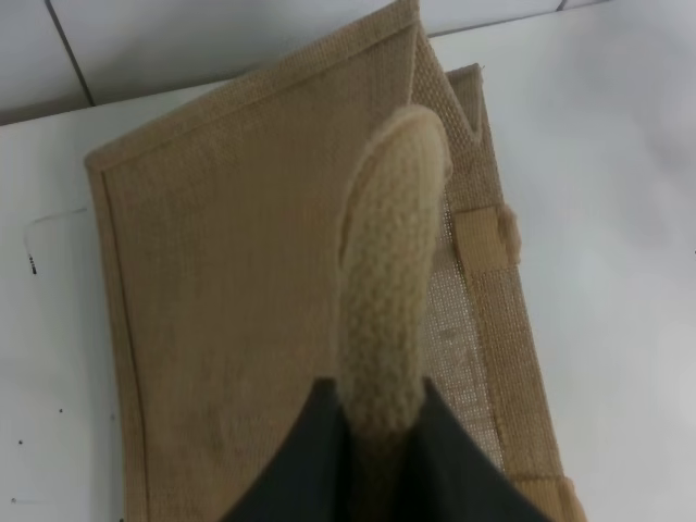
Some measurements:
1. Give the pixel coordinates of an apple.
Not in this picture
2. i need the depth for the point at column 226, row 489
About 16.3 in
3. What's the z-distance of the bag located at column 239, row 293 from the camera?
About 16.4 in
